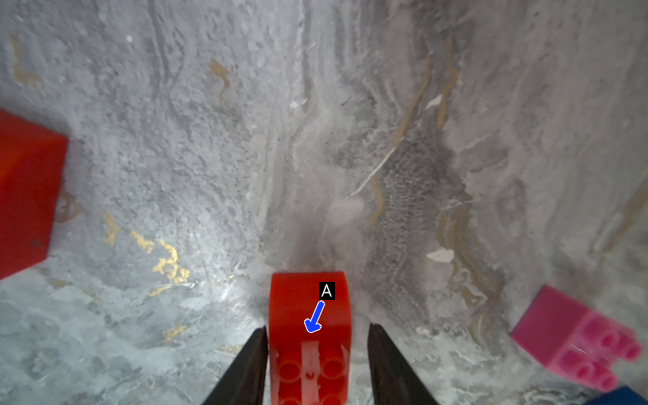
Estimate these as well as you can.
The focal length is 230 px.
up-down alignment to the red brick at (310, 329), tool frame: Up 16 millimetres
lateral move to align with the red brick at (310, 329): Left 3 millimetres
